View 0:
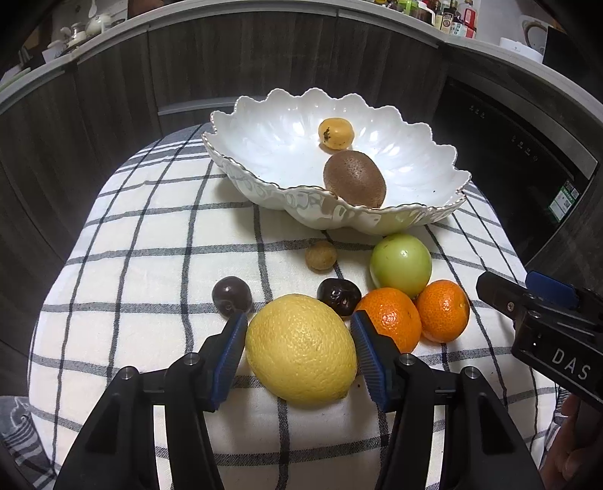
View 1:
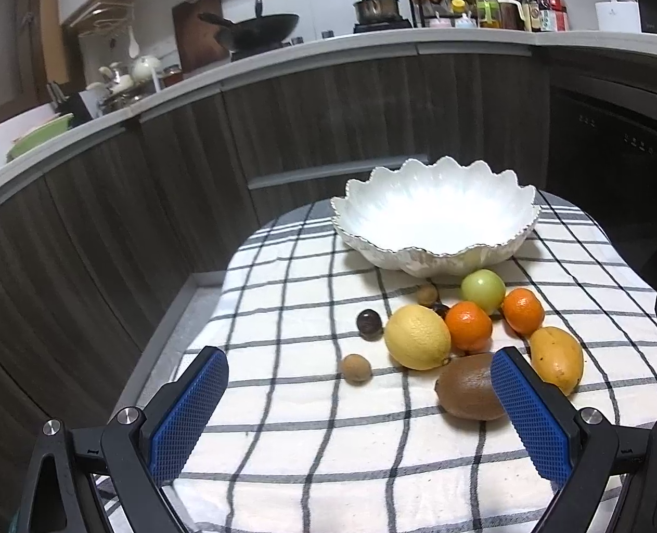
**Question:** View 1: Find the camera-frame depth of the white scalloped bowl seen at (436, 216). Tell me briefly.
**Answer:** Depth: 0.476 m.

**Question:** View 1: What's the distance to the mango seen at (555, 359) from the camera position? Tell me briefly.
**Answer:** Close to 0.200 m.

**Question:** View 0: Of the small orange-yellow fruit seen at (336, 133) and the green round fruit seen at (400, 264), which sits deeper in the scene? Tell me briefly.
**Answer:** The small orange-yellow fruit is the more distant one.

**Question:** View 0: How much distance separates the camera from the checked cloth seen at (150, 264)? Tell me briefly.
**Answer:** About 0.166 m.

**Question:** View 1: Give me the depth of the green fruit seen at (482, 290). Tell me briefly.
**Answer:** It's roughly 0.285 m from the lens.

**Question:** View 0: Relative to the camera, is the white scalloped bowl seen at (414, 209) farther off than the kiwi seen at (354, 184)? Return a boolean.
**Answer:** False

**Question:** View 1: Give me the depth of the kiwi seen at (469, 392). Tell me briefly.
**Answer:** Estimated at 0.194 m.

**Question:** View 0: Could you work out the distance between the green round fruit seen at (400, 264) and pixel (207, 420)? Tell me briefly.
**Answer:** About 0.157 m.

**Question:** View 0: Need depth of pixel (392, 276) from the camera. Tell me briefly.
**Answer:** I'd say 0.142 m.

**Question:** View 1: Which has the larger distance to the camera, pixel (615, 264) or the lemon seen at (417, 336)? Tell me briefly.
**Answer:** It would be pixel (615, 264).

